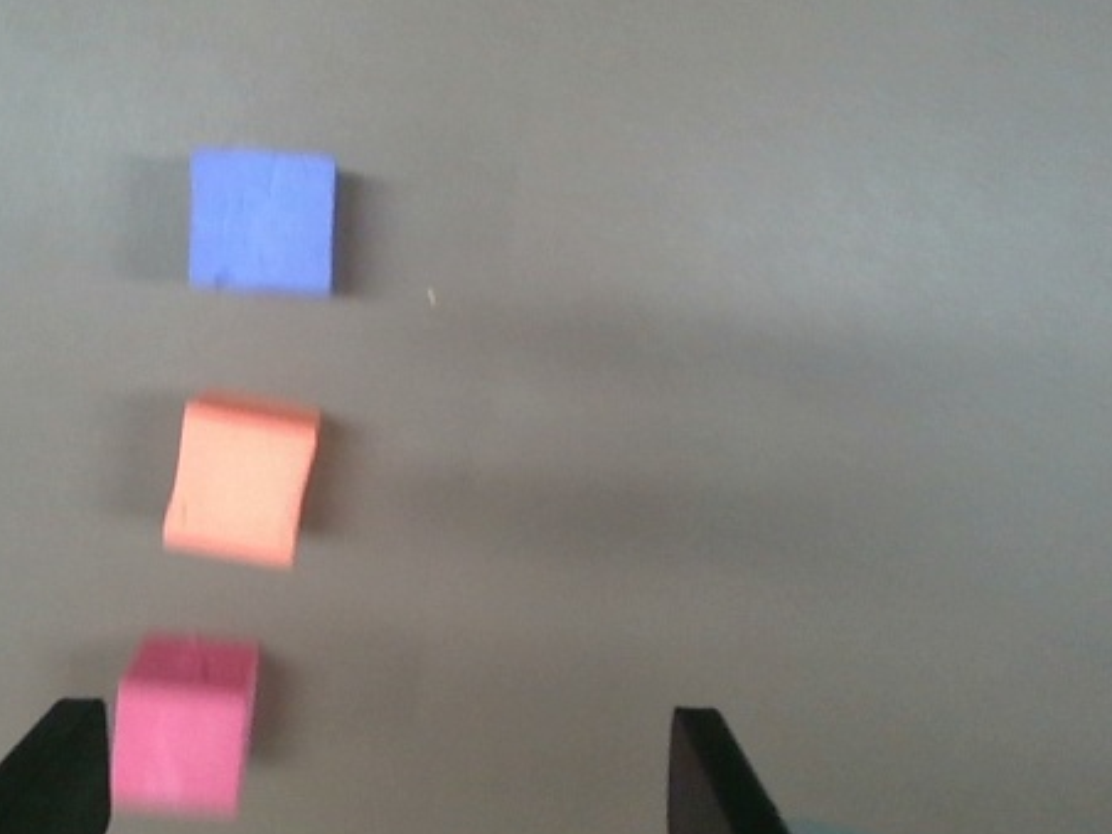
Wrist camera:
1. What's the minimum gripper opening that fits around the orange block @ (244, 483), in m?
0.062m
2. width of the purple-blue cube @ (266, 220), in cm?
6.3cm
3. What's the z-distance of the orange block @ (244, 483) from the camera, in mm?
455mm
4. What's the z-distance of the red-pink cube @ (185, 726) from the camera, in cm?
44.7cm
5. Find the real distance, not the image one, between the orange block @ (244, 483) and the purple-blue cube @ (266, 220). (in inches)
4.9in
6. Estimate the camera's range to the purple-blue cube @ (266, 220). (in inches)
16.4in
